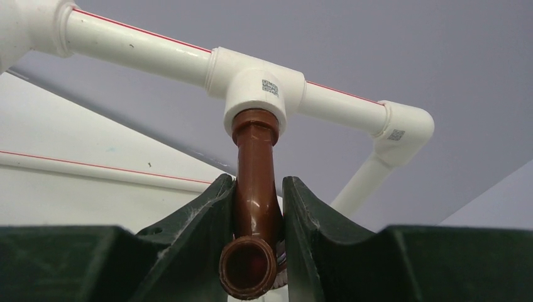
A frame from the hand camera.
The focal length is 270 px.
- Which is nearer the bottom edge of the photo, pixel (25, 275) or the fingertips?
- Pixel (25, 275)
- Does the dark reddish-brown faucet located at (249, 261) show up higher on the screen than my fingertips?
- No
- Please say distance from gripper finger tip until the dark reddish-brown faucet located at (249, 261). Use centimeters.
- Roughly 5.7 cm
